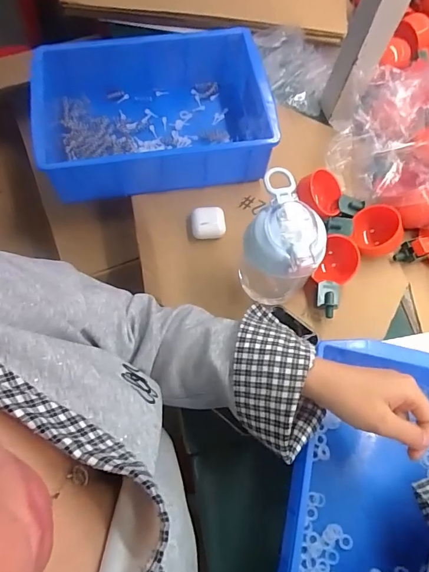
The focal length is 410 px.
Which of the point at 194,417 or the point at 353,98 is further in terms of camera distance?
the point at 353,98

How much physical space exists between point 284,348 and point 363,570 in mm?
246

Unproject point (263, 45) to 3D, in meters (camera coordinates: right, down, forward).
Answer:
(0.077, -0.383, 0.650)

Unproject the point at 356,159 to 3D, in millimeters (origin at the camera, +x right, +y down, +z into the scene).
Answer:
(194, -172, 556)

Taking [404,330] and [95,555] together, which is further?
[404,330]

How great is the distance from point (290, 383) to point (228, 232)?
0.246 meters

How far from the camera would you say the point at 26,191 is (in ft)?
2.883

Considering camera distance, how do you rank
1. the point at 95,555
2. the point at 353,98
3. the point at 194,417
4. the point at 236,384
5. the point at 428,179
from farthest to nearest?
the point at 353,98 → the point at 428,179 → the point at 194,417 → the point at 236,384 → the point at 95,555

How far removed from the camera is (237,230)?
54.4 cm

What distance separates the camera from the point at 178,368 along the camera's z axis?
41.1 cm

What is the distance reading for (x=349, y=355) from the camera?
420 mm

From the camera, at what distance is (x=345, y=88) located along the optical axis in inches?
22.19

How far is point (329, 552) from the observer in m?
0.411

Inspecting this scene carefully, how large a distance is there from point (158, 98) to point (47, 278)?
40.4cm

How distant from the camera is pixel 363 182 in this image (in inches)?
21.66

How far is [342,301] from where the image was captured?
0.503 meters

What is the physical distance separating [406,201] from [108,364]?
1.358 ft

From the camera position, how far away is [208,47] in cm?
57.6

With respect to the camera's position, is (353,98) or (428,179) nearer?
(428,179)

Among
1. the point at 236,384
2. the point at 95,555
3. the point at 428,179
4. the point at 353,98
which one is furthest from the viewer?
the point at 353,98

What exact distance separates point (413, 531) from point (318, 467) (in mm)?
110

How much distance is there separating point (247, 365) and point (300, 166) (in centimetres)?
39.6

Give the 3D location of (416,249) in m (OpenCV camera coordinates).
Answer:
(0.257, -0.046, 0.518)
